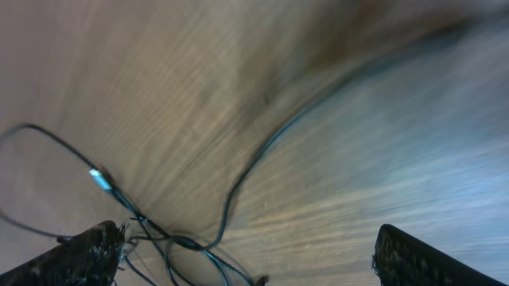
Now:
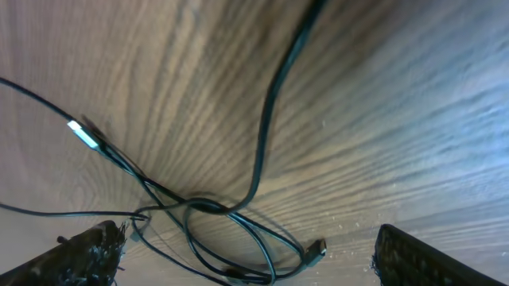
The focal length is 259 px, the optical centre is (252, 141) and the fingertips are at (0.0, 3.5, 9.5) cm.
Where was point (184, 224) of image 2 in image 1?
[165, 253]
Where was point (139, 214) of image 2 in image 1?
[128, 240]
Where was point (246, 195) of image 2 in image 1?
[215, 238]
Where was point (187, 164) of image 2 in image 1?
[175, 210]
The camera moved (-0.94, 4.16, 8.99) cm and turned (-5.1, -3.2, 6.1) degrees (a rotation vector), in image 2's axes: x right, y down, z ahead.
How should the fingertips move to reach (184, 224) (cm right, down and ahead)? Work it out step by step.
In image 1: (165, 253)
Lens distortion: small
Without the rotation = (165, 253) rotated by (5.1, 3.2, -6.1) degrees = (194, 232)
Shift in x = 194 - 184 = 10 px
Pixels from centre = 194 - 252 = -58 px
Depth = (focal length * move right - pixels from centre * move ahead) / shift = (259 * (-0.94) - (-58) * 8.99) / 10 = (-243.46 - (-521.42)) / 10 = 277.96 / 10 = 27.8 cm
Right of the camera = (x - centre x) * depth / focal length = (184 - 252) * 27.8 / 259 = -7.3 cm
Down from the camera = (y - centre y) * depth / focal length = (224 - 141) * 27.8 / 259 = 8.9 cm
Offset = (right, down, depth) - fingertips = (-7.3, 8.9, 27.8) - (0.0, 3.5, 9.5) = (-7.3, 5.4, 18.3) cm
Would the fingertips close on that exact spot? no
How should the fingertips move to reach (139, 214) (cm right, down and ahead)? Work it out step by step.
In image 1: (128, 240)
Lens distortion: small
Without the rotation = (128, 240) rotated by (5.1, 3.2, -6.1) degrees = (158, 224)
Shift in x = 158 - 139 = 19 px
Pixels from centre = 158 - 252 = -94 px
Depth = (focal length * move right - pixels from centre * move ahead) / shift = (259 * (-0.94) - (-94) * 8.99) / 19 = (-243.46 - (-845.06)) / 19 = 601.6 / 19 = 31.7 cm
Right of the camera = (x - centre x) * depth / focal length = (139 - 252) * 31.7 / 259 = -13.8 cm
Down from the camera = (y - centre y) * depth / focal length = (214 - 141) * 31.7 / 259 = 8.9 cm
Offset = (right, down, depth) - fingertips = (-13.8, 8.9, 31.7) - (0.0, 3.5, 9.5) = (-13.8, 5.4, 22.2) cm
Would the fingertips close on that exact spot? no
